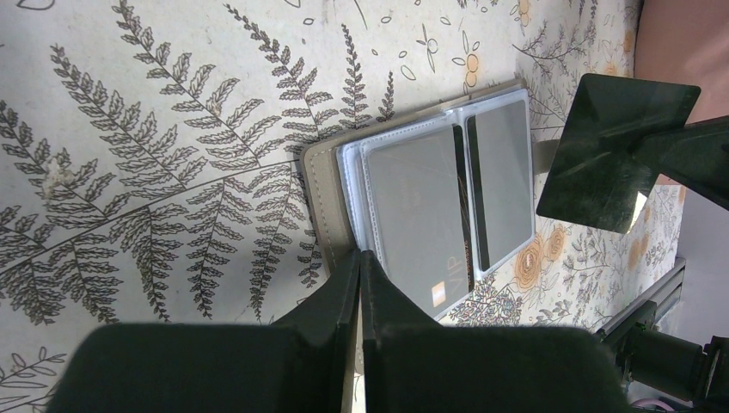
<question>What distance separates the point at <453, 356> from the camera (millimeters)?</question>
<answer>about 32 millimeters</answer>
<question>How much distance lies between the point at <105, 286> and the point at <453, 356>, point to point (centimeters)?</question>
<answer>about 11 centimeters</answer>
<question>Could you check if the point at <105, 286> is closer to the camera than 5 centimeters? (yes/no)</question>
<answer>no</answer>
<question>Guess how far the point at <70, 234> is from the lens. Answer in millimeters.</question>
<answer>about 94 millimeters</answer>
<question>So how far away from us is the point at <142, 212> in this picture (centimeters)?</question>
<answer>about 10 centimeters</answer>
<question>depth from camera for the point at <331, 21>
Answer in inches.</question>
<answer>about 5 inches</answer>
